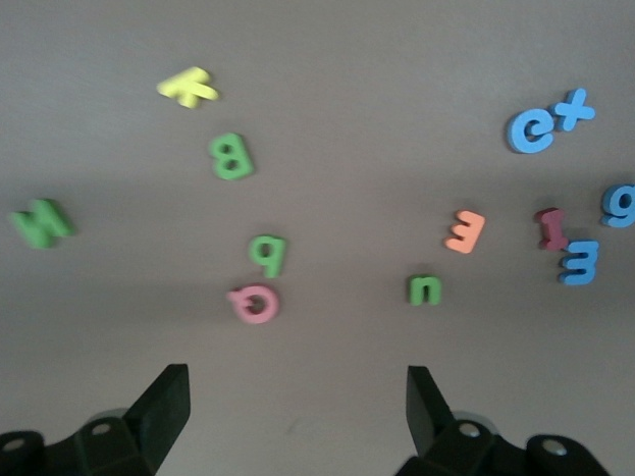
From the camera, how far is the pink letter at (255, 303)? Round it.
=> 32 cm
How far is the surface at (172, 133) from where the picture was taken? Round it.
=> 29 cm
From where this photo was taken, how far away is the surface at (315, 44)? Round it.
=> 28 cm
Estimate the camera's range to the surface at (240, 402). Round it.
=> 35 cm
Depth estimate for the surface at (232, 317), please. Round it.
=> 33 cm
